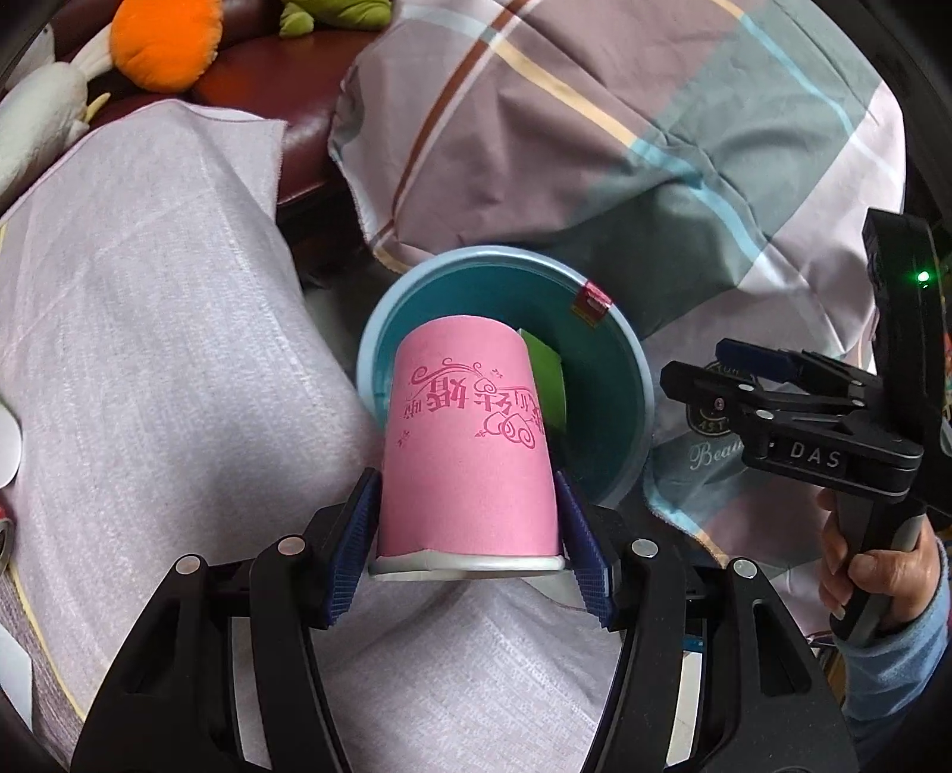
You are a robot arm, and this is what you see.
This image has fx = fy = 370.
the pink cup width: 1.9 inches.
